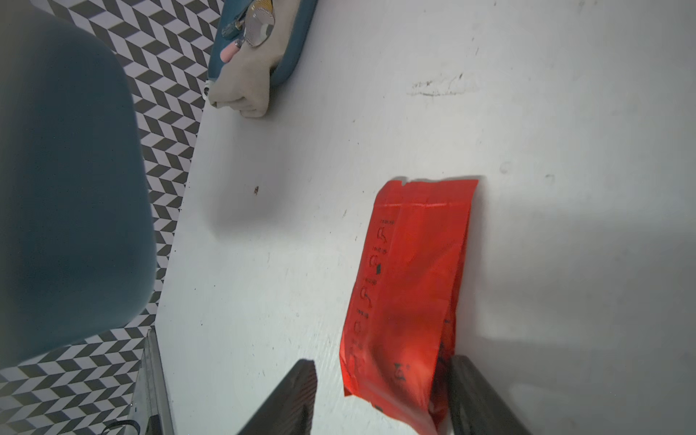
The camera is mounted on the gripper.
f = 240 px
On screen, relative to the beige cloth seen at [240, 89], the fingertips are lower.
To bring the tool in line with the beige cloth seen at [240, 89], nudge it left.
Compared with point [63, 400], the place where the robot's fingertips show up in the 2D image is higher.
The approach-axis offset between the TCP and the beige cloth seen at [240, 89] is 20 cm.
